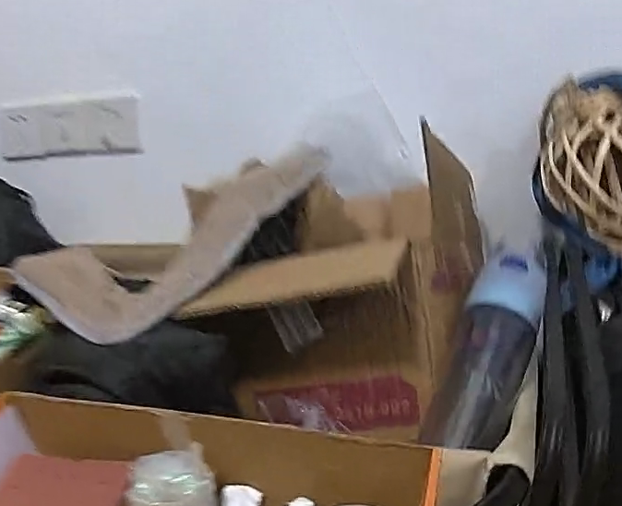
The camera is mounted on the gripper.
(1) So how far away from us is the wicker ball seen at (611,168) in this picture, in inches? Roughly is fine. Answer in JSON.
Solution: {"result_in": 28}
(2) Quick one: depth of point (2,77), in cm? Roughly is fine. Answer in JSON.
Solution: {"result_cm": 99}
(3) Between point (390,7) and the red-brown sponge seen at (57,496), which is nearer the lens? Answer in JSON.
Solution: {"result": "red-brown sponge seen at (57,496)"}
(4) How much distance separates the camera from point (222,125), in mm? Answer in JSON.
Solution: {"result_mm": 954}
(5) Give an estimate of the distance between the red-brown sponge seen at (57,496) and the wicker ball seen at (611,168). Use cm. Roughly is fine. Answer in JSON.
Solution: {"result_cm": 65}
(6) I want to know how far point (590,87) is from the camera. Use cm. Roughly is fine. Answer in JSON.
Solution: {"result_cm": 75}
